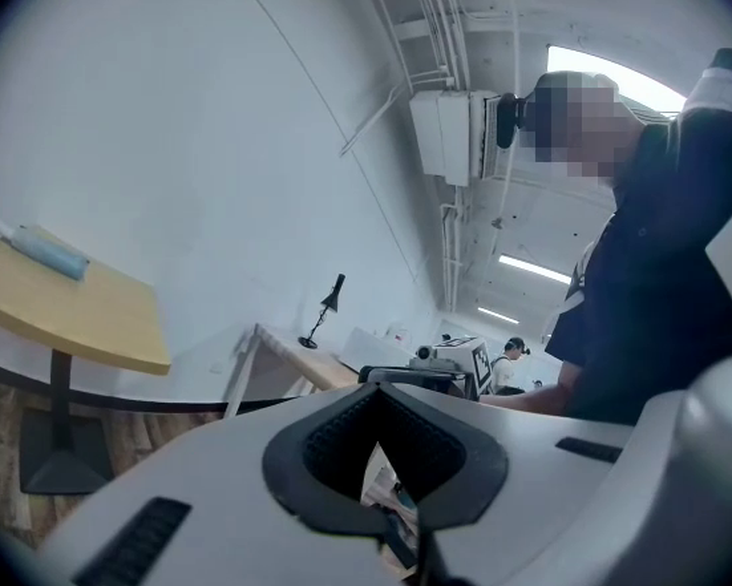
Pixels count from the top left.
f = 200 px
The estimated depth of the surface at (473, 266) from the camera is 5.10 meters.
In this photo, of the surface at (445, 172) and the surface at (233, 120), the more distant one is the surface at (445, 172).
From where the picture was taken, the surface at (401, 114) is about 1.67 meters away.
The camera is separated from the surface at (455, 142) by 1.53 meters.
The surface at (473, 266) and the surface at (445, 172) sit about 3.85 meters from each other.
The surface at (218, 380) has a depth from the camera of 1.11 meters.
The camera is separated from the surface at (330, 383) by 0.88 meters.
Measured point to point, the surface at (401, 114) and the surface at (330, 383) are 2.51 meters apart.
